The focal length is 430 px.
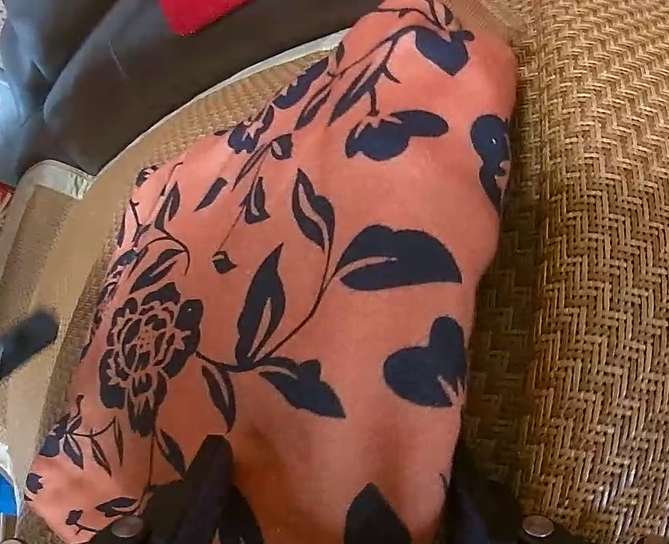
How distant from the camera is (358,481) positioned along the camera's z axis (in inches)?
3.24

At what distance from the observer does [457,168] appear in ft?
0.33

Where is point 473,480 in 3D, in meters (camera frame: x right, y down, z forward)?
(0.032, 0.047, 0.085)

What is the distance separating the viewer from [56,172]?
2.148 ft

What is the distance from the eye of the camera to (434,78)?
0.11 m

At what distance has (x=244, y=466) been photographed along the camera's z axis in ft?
0.32

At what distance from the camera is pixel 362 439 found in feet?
0.28

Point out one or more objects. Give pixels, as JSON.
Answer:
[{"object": "mat", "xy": [667, 256]}]

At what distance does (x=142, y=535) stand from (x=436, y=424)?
63mm

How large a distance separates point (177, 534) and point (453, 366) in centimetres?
6.5

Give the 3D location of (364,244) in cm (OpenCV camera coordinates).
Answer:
(0.7, -0.7, 9.8)

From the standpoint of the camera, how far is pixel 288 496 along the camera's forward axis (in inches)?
3.44

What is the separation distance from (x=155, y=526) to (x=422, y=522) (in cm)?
5.6

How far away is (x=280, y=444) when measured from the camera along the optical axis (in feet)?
0.30

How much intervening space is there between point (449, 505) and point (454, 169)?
8.0 cm
